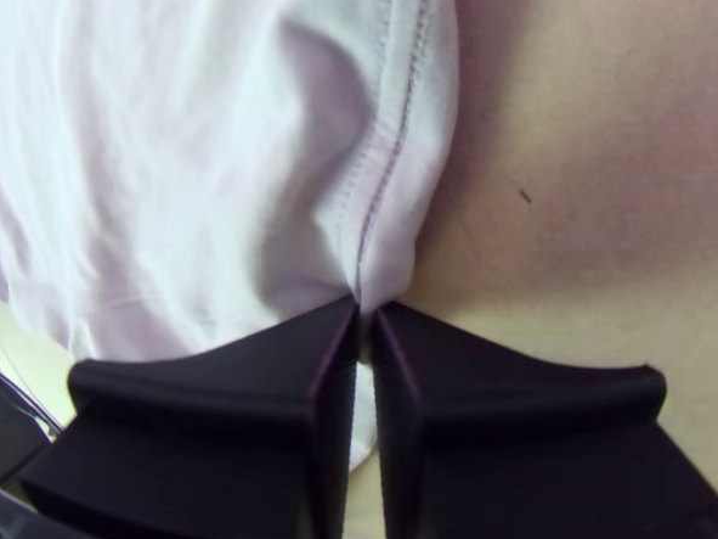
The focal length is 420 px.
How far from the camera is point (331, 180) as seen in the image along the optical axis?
10.0 centimetres

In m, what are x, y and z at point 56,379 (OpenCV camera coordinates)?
(-0.247, 0.103, 0.271)

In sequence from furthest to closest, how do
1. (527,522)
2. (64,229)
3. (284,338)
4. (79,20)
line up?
(64,229)
(79,20)
(284,338)
(527,522)

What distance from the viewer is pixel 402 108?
85 millimetres

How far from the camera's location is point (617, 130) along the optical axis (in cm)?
7.6

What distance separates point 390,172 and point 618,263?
0.061m

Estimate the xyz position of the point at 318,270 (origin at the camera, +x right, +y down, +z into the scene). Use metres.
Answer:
(-0.011, 0.000, 0.115)

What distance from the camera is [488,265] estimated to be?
0.101 metres

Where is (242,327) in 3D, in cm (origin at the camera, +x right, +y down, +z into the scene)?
(-3.8, 2.0, 13.5)

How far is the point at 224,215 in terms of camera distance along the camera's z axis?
0.115 metres

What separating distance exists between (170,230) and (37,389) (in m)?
0.370

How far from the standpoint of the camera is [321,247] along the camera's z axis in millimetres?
111

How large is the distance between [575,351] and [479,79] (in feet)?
0.248

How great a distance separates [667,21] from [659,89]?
0.016 metres

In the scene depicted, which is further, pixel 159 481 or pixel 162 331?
pixel 162 331

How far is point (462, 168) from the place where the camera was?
92mm

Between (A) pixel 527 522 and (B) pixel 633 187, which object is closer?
(A) pixel 527 522

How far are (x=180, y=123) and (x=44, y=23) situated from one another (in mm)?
111

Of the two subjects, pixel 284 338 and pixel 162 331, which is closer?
pixel 284 338

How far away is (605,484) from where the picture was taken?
34 mm

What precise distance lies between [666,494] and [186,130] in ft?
0.441

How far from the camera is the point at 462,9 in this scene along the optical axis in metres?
0.076

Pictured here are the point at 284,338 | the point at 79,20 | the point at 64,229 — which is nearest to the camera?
the point at 284,338
